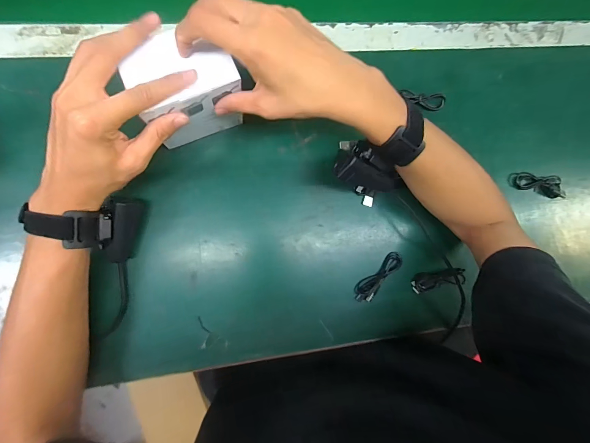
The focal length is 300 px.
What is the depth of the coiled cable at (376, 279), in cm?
40.2
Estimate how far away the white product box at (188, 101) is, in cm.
31.6
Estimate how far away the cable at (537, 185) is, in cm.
44.5
